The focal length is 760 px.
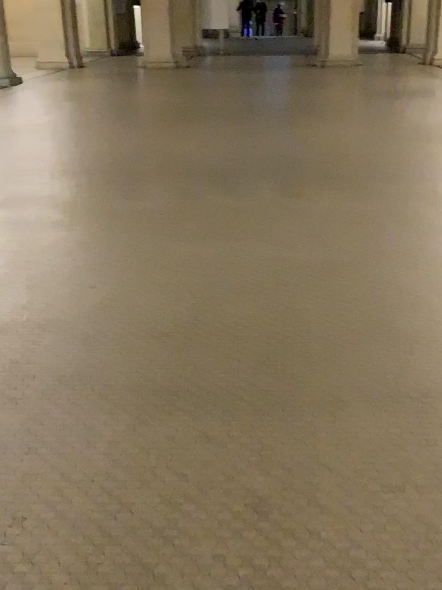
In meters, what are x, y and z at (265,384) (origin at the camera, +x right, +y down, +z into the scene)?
(0.18, 0.37, 3.15)

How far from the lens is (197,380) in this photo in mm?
3209

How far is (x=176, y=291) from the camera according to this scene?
417cm

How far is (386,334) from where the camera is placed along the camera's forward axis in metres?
3.58

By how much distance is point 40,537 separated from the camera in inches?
89.2

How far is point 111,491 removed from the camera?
2.47 m

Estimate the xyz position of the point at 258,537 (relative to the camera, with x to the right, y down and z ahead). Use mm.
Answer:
(110, 716, 2234)

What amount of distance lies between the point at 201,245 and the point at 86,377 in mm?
1820

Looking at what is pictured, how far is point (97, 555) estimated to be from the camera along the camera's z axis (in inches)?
86.1

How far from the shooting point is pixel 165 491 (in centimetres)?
247

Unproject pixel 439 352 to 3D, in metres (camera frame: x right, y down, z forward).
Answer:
(0.99, 0.26, 3.39)

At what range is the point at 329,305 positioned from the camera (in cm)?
392

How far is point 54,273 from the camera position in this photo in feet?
14.7
